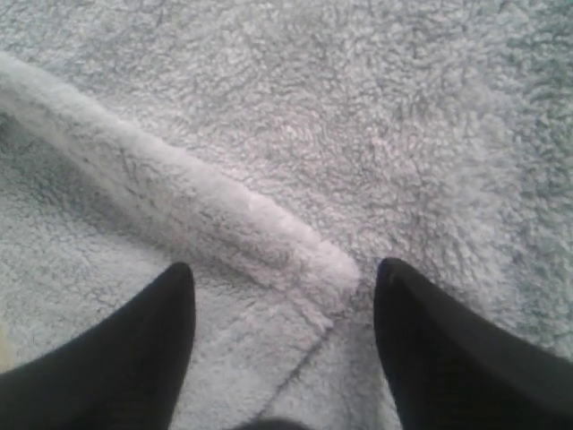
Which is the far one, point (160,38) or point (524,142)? point (160,38)
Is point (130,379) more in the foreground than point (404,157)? Yes
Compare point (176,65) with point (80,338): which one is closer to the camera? point (80,338)
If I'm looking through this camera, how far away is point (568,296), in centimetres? 11.3
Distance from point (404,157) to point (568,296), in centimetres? 5.4
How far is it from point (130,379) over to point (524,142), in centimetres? 10.4
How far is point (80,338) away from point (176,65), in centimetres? 8.5
